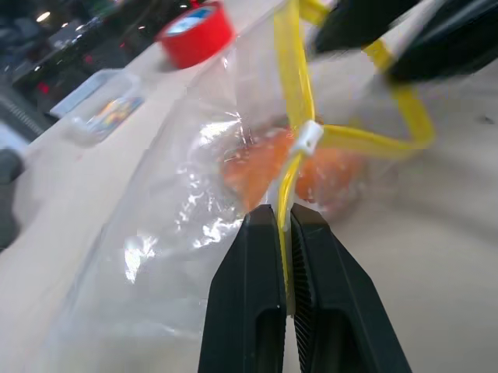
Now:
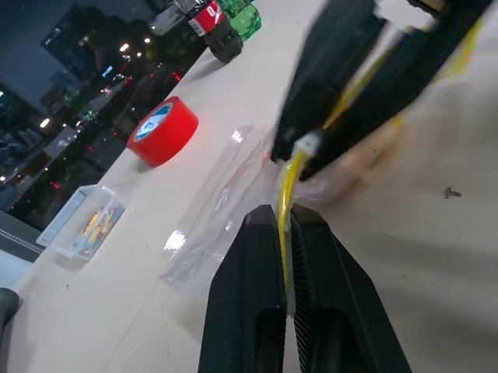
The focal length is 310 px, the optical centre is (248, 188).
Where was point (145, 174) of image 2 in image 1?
[170, 73]
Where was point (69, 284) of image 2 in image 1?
[80, 157]
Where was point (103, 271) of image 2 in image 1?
[117, 150]
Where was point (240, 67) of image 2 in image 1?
out of view
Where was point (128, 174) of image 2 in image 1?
[147, 72]
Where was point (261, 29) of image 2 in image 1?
out of view
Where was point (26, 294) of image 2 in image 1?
[30, 161]
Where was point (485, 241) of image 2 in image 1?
out of view
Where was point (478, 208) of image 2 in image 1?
out of view
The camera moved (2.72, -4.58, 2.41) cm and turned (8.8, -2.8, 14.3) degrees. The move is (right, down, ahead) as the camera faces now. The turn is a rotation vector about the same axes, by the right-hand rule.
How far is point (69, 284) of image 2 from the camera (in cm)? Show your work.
In image 1: (80, 157)
Lens distortion: small
With the camera's turn undone = (80, 157) rotated by (-8.8, 2.8, -14.3) degrees = (101, 244)
Disparity in y = 244 - 284 = -40 px
Pixels from centre = 244 - 188 = 56 px
Depth = (focal length * move down - pixels from centre * move ahead) / disparity = (310 * (-4.58) - 56 * 2.41) / (-40) = (-1419.8 - 134.96) / (-40) = -1554.76 / (-40) = 38.9 cm
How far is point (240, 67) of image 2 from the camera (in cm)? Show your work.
In image 1: out of view, so can't triangulate
Depth by eye ~ 49.7 cm
